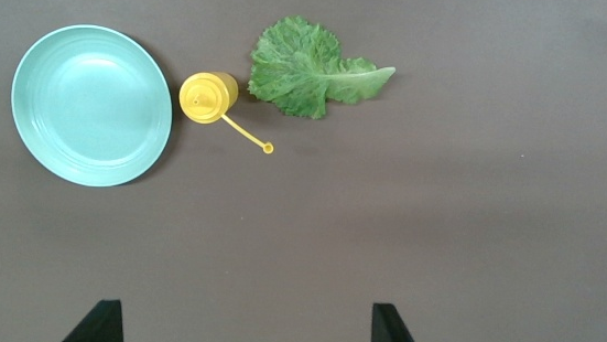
For the yellow squeeze bottle to be centred across the width of the image, it must move to the right.
from the camera's view, the yellow squeeze bottle is, relative to the green lettuce leaf, on the left.
